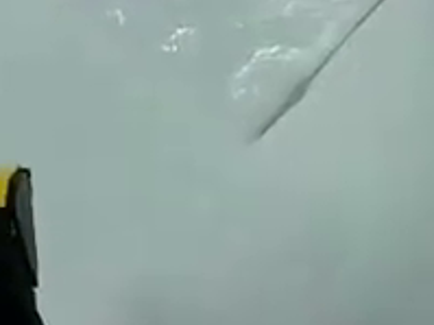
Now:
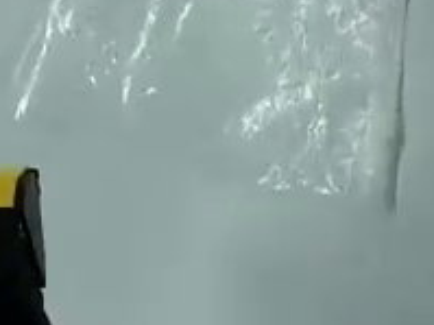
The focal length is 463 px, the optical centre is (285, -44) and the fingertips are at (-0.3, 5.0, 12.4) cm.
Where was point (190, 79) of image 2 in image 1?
[164, 22]
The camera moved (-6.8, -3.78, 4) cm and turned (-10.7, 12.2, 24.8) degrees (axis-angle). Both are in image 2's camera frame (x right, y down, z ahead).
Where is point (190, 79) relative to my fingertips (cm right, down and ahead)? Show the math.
In image 1: (164, 22)
Lens distortion: small
With the camera's turn undone = (164, 22) rotated by (10.7, -12.2, -24.8) degrees = (81, 8)
Shift in x = 81 - 190 = -109 px
Pixels from centre = 81 - 285 = -204 px
Depth = (focal length × move right - pixels from centre × move ahead) / shift = (463 × (-6.8) - (-204) × 4) / (-109) = (-3148.4 - (-816)) / (-109) = -2332.4 / (-109) = 21.4 cm
Right of the camera ≈ -4.5 cm
Down from the camera ≈ 5.9 cm
From the fingertips = (right, down, depth) - fingertips = (-4.5, 5.9, 21.4) - (-0.3, 5.0, 12.4) = (-4.2, 0.9, 9.0) cm
Would the fingertips close on that exact spot? no
